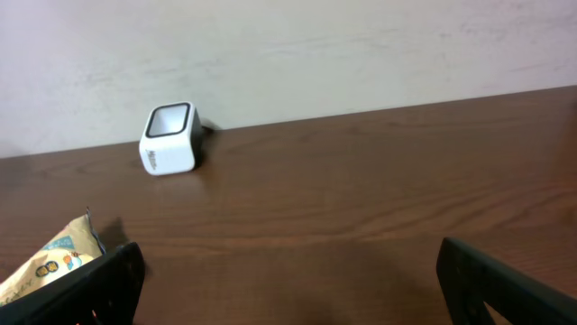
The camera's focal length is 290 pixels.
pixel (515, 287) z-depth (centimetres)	6.6
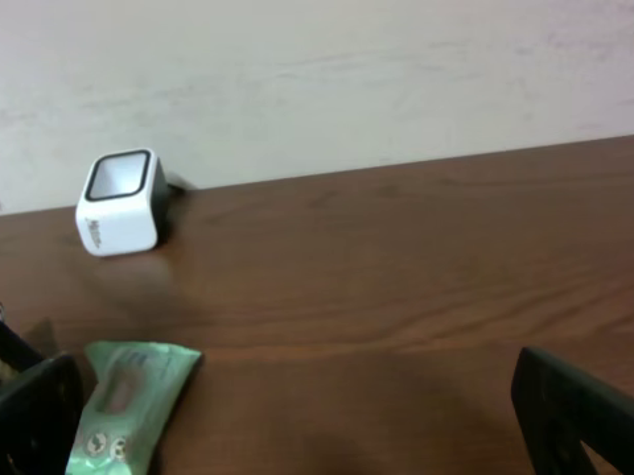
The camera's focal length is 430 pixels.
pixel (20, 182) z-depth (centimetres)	58.9
